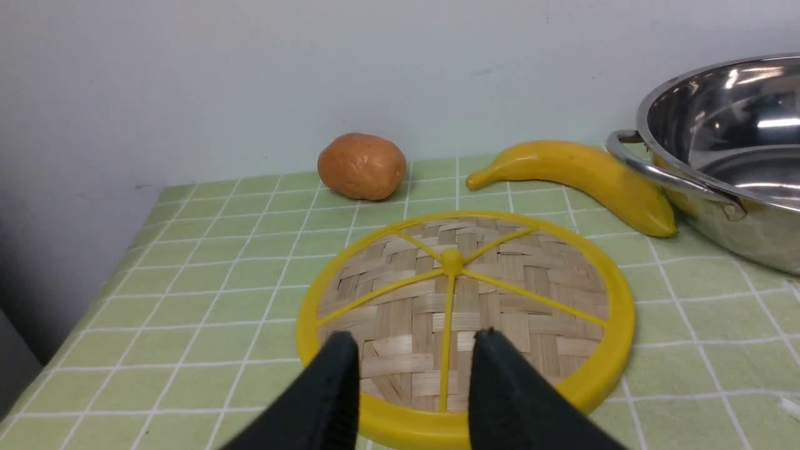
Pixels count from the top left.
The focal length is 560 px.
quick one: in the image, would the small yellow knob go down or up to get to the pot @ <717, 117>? Up.
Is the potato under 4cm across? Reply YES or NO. NO.
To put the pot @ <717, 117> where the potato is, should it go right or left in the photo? Left.
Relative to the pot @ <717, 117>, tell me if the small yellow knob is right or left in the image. Left.
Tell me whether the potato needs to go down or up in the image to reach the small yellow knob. Down.
